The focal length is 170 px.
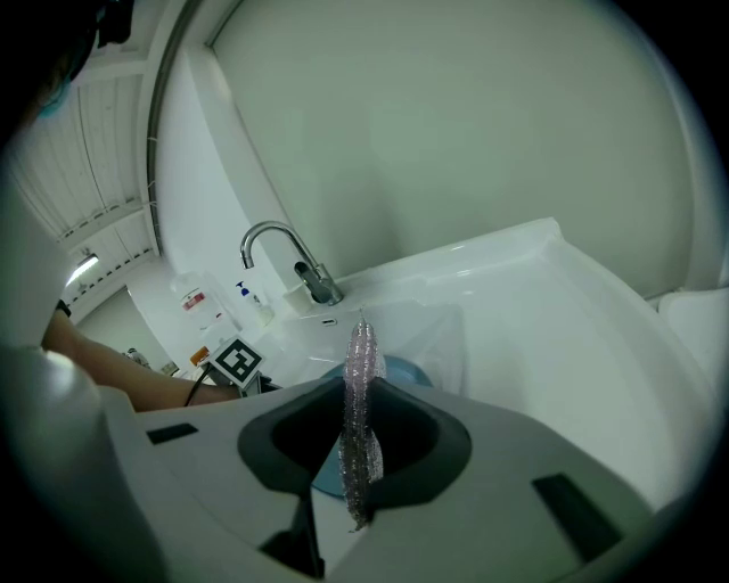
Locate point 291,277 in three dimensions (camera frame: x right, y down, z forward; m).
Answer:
(-0.270, -0.058, 0.648)

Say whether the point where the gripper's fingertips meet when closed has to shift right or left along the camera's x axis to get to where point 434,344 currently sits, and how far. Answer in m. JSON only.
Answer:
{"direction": "right", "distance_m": 0.143}

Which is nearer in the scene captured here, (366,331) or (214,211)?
(366,331)

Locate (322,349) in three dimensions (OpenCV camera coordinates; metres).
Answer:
(-0.105, 0.163, 0.470)

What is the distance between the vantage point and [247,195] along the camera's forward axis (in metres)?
0.533

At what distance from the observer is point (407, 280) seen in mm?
363

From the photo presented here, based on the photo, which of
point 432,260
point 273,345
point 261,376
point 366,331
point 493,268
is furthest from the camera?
point 273,345

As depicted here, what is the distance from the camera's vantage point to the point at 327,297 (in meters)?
0.438

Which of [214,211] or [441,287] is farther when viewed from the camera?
[214,211]

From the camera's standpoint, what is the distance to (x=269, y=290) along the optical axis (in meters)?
0.691

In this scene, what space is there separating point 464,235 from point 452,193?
0.370ft

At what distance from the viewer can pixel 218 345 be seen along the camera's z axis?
1049 millimetres

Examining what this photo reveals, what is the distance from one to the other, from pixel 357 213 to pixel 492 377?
0.518 meters

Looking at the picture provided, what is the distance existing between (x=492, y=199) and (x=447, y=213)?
120mm

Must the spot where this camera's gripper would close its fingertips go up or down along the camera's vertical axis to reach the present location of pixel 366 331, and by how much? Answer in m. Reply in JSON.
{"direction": "up", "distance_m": 0.026}

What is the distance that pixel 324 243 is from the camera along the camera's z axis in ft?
2.048

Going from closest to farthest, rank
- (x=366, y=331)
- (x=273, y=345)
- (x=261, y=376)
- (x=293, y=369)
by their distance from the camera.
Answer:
1. (x=366, y=331)
2. (x=261, y=376)
3. (x=293, y=369)
4. (x=273, y=345)

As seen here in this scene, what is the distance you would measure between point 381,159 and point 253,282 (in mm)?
713

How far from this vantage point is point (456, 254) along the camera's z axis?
0.303 metres

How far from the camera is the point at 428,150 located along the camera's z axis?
33.6cm

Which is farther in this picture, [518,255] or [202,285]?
[202,285]

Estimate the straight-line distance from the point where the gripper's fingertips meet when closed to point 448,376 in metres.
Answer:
0.203

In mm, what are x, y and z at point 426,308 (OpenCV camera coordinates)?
(114, 27, 281)

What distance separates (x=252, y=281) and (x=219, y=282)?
522 mm

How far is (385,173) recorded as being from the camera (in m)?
0.411

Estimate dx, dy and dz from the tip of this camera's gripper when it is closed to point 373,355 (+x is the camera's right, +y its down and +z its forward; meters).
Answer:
(0.016, -0.012, 0.000)

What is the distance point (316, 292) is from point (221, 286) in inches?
39.43
